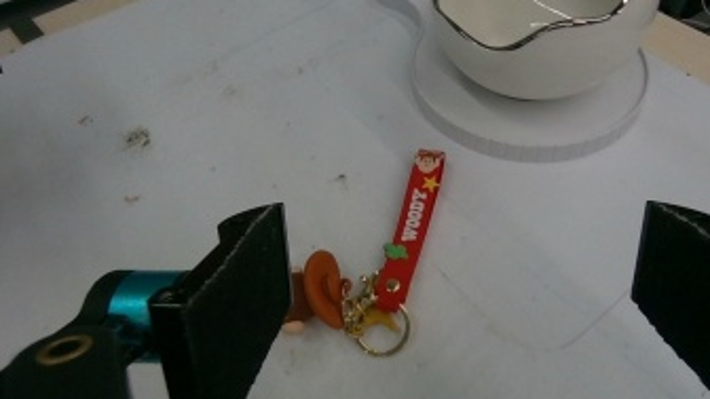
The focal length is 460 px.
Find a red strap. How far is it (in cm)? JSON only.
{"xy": [402, 250], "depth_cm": 25.2}
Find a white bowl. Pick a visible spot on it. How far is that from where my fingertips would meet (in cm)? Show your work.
Where the fingertips would meet: at (450, 237), depth ~ 11.2 cm
White bowl: at (508, 26), depth ~ 33.3 cm
Ahead = object depth - fingertip depth = 33.3 - 11.2 = 22.1 cm
Right of the fingertips ~ 6.0 cm
Down from the fingertips ~ -14.0 cm
Total distance = sqrt(ahead**2 + right**2 + down**2) = sqrt(22.1**2 + 6.0**2 + (-14.0)**2) = 26.8 cm
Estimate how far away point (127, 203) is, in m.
0.294
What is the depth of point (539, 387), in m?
0.216
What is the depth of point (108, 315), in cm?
6.9
